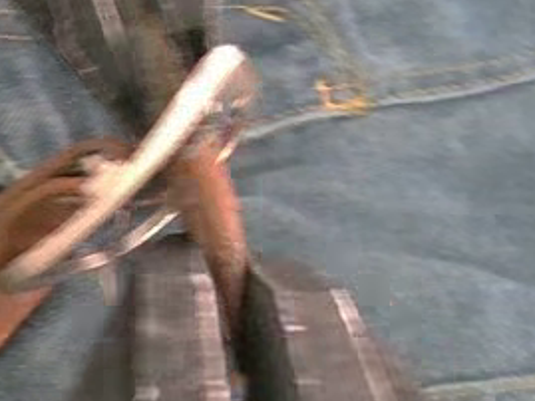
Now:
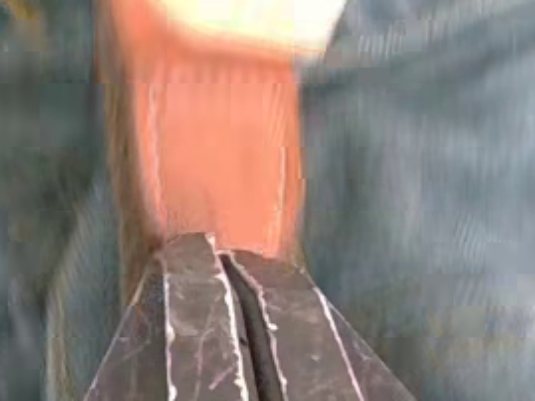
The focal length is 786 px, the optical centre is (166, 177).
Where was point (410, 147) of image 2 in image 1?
hidden
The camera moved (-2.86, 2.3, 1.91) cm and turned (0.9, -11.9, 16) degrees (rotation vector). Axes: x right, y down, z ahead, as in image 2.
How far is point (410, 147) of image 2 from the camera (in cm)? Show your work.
Same point in image 1: hidden, so can't triangulate
Estimated depth ≈ 14.5 cm
